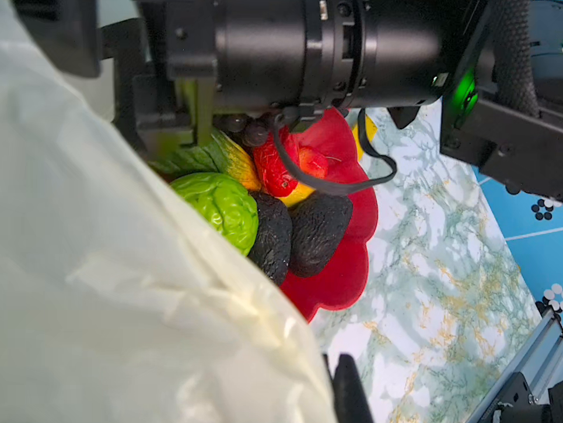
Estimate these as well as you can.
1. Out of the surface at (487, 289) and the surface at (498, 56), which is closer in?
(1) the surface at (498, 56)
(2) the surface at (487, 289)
1
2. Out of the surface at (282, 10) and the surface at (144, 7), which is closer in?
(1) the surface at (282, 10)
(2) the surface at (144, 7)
2
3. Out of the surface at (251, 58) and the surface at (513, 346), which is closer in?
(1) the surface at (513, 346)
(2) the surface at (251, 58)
2
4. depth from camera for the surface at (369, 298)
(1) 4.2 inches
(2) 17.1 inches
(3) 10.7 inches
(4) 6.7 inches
2
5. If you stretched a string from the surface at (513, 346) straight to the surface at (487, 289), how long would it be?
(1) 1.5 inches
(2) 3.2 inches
2
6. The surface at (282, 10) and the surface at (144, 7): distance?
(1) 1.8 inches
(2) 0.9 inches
1
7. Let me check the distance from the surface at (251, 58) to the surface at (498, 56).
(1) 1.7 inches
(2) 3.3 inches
2
